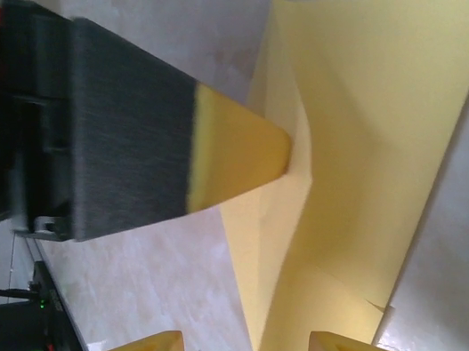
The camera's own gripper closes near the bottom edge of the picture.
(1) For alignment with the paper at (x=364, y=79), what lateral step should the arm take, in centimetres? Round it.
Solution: Right by 4 cm.
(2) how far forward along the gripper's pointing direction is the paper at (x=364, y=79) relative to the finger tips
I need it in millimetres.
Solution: 63 mm.
